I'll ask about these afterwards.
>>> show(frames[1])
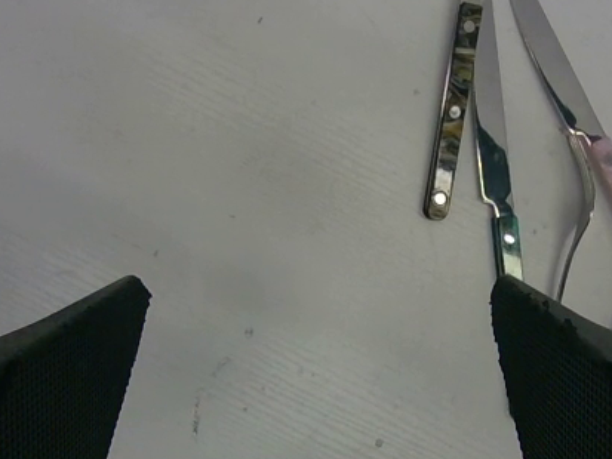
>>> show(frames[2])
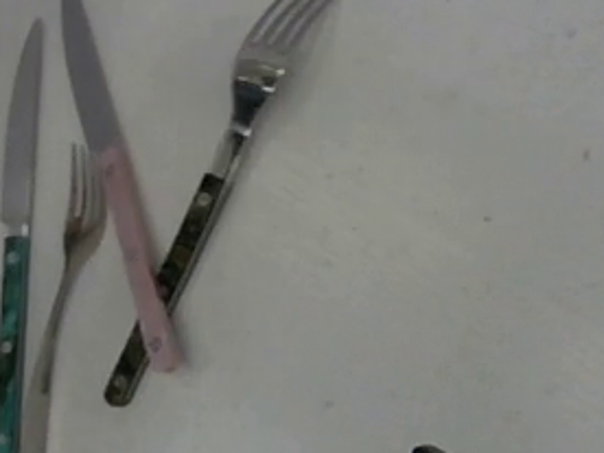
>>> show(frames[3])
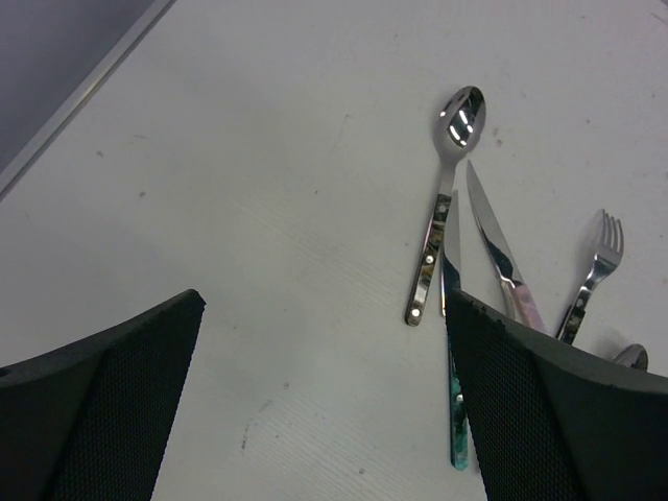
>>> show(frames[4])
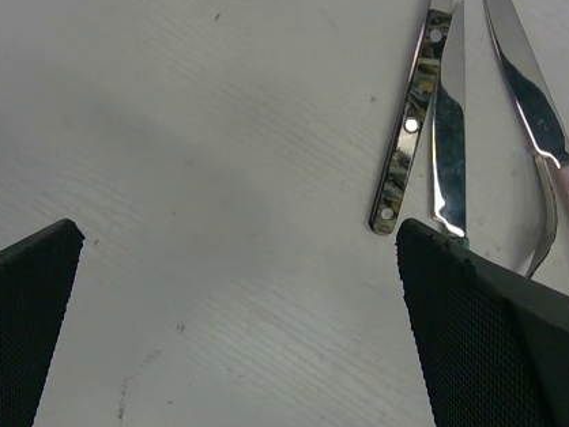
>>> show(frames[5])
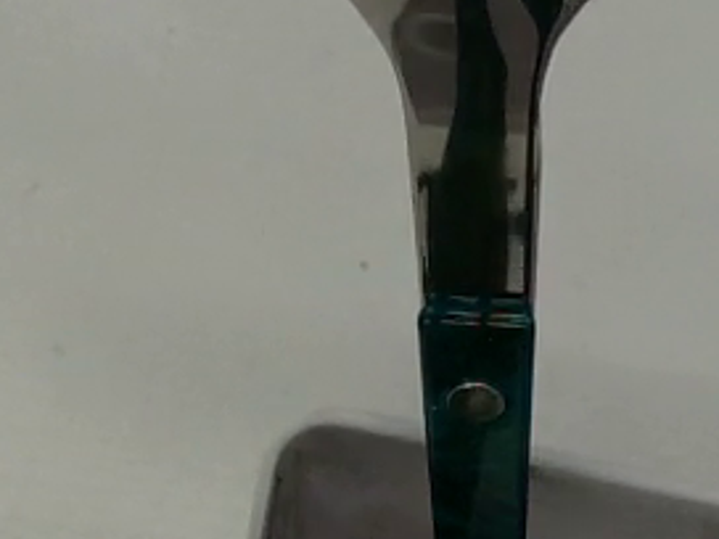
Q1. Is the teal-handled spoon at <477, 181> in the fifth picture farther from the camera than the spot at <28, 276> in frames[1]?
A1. No

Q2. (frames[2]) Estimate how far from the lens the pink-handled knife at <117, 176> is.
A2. 16.1 inches

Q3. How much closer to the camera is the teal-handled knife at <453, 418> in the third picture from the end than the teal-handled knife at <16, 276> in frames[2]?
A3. 3.4 inches

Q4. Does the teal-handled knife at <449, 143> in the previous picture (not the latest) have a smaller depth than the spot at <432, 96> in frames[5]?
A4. No

